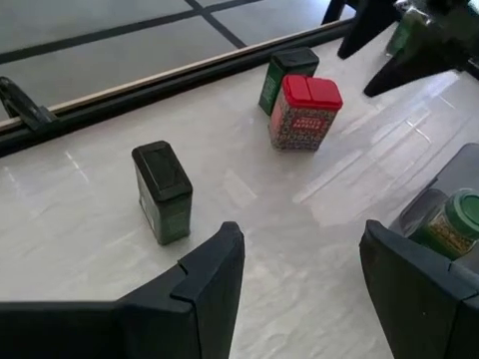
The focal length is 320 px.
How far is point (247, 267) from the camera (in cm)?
31.3
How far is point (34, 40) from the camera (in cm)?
166.2
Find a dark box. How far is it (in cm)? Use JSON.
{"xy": [165, 187], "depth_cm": 24.7}
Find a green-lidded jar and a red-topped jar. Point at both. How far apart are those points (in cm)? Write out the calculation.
Green-lidded jar: at (462, 220), depth ≈ 26.3 cm
Red-topped jar: at (309, 103), depth ≈ 35.5 cm
Offset in the image plane ≈ 16.5 cm
Depth offset = 35.5 - 26.3 = 9.2 cm
Distance = √(offset in the image plane² + depth offset²) = √(16.5² + 9.2²) = 18.9 cm
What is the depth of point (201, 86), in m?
0.441
